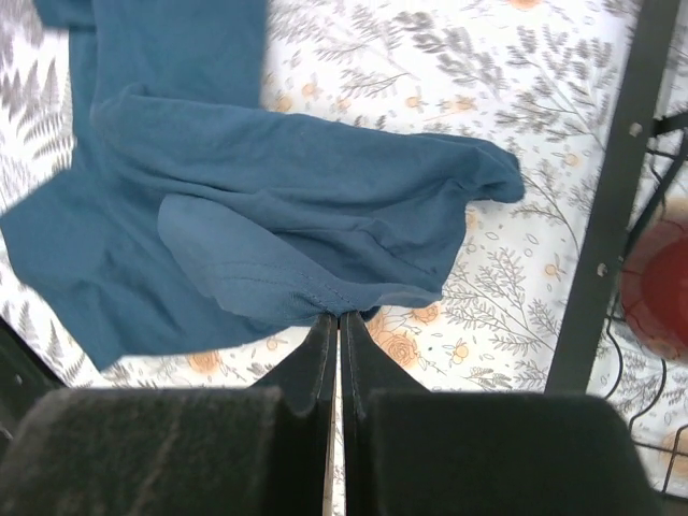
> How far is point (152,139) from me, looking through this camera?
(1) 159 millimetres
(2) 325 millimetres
2
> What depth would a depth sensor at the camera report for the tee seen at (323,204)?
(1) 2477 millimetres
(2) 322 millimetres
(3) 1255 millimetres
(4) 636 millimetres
2
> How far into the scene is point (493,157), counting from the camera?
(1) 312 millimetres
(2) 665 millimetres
1
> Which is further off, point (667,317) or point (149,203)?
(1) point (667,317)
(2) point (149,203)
2
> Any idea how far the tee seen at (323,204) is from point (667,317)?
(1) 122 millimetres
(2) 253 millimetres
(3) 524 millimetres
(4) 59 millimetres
2
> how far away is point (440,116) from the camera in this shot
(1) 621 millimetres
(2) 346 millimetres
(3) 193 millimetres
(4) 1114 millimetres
2
